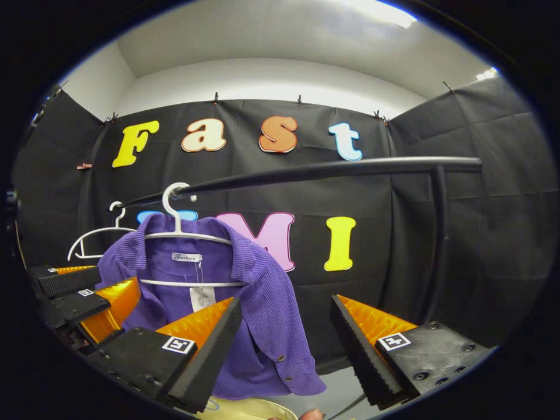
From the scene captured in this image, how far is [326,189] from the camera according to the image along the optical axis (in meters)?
0.906

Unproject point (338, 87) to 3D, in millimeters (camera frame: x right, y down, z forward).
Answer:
(525, -1269, 1300)

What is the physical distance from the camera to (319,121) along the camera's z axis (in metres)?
0.945

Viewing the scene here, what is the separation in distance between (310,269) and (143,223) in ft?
2.495

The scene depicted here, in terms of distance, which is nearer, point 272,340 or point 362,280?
point 272,340

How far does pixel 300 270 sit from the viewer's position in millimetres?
824

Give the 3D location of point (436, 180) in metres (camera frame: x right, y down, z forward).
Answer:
(0.142, -0.032, 0.124)

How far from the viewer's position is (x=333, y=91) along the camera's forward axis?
127.6cm

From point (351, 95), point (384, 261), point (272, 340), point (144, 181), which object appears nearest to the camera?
point (272, 340)

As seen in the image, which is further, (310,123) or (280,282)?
(310,123)

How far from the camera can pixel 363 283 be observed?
87.8cm

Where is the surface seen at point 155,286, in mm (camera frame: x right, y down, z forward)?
(-229, 157, 259)

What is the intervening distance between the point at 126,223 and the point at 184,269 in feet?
2.422

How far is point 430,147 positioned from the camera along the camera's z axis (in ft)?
2.396

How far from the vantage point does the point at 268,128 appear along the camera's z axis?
87.9cm

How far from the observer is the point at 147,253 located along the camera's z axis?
0.866 ft

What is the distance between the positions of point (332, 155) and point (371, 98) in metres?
1.162

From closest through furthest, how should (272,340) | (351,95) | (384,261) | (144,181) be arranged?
(272,340) → (144,181) → (384,261) → (351,95)

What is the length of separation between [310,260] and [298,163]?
0.532 metres

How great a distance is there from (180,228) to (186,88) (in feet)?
4.932

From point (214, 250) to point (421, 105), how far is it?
1.389 meters

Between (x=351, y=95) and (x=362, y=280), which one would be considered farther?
(x=351, y=95)

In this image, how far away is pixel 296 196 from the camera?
2.862ft
